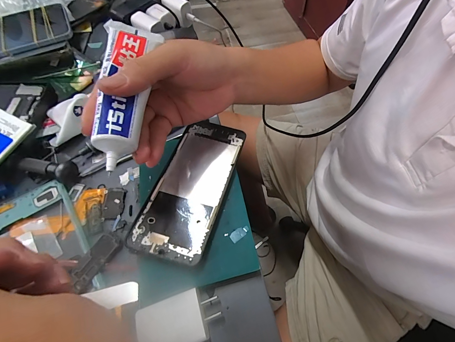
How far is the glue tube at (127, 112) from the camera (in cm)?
19.3
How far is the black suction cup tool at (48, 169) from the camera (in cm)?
27.8
